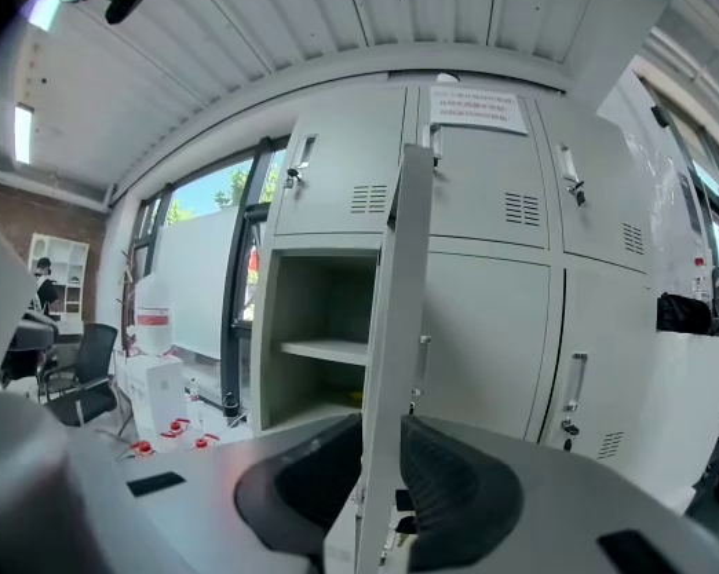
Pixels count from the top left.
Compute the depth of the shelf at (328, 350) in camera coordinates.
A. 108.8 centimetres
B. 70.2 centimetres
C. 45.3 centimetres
C. 45.3 centimetres
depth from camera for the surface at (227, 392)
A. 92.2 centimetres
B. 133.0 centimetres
B. 133.0 centimetres
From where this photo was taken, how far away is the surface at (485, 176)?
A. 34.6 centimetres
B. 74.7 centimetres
A. 34.6 centimetres
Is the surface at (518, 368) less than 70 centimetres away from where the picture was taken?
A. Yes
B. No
A. Yes
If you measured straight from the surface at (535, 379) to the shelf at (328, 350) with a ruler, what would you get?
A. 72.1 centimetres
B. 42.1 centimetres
B. 42.1 centimetres
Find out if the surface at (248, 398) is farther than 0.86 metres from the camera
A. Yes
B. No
A. Yes
